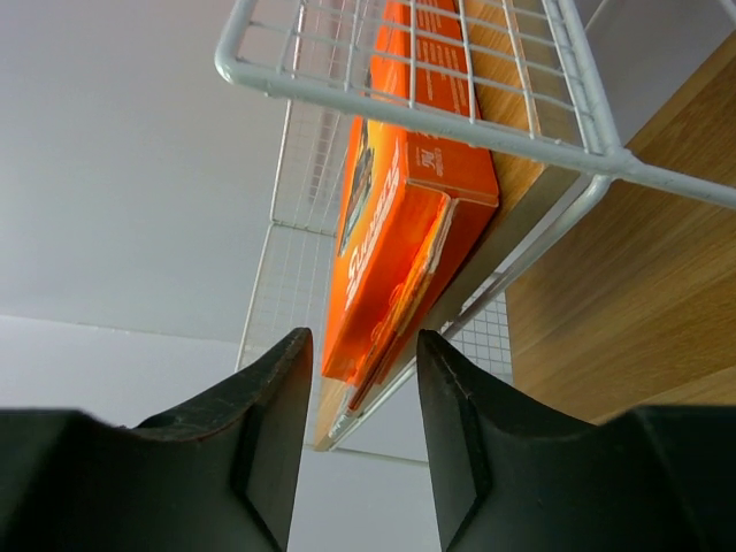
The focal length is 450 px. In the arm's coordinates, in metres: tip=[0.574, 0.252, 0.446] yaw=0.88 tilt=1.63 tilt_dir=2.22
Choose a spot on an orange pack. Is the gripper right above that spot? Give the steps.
Orange pack: pixel (420, 192)
Going straight down, the gripper lands at: (356, 331)
Error right in the image ≈ 0.061 m
Error up in the image ≈ -0.017 m (as if seen from straight overhead; perspective puts the point's pixel above the landing spot)
Image right, in the arm's axes = (cos(yaw), sin(yaw)) = (cos(0.88), sin(0.88)) = (0.637, 0.771)
Image up, in the arm's axes = (-sin(yaw), cos(yaw)) = (-0.771, 0.637)
Move = error right * image right + error up * image up = 0.061 * (0.637, 0.771) + (-0.017) * (-0.771, 0.637) = (0.052, 0.036) m
Goal = tip + move = (0.574, 0.252) + (0.052, 0.036) = (0.626, 0.288) m
Length of the move = sqrt(0.052^2 + 0.036^2) = 0.063 m
Lined up (within 0.02 m)? 0.063 >= 0.02, so no
